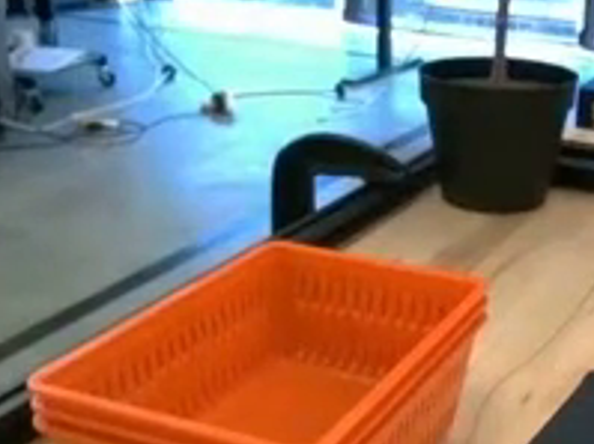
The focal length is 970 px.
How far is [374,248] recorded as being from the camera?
659 millimetres

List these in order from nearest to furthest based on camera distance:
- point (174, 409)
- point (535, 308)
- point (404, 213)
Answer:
point (174, 409) → point (535, 308) → point (404, 213)

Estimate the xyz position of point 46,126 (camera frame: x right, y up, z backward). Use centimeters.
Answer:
(-94.3, 37.0, -415.0)

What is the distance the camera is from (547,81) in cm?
73.7

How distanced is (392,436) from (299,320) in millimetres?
121

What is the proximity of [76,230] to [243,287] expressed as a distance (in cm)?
285.8

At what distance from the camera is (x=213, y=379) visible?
0.440m

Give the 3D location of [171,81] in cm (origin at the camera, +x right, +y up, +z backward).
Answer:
(-56.1, 66.3, -489.6)

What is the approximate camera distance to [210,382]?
0.439 meters

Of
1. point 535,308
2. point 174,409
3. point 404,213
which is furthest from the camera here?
point 404,213

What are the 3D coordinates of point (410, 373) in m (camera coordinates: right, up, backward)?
(0.042, -0.056, -0.356)

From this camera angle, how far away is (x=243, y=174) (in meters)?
3.734

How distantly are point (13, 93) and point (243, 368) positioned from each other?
3.986 meters

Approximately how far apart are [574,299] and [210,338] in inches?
9.43

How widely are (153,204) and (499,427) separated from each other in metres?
3.049

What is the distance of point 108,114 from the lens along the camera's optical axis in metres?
4.335

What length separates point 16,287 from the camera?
2.827m

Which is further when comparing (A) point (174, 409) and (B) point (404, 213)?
(B) point (404, 213)

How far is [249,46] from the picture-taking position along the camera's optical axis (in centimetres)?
554.4

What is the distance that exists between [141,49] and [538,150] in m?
4.835

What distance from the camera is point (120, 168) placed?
12.583 feet
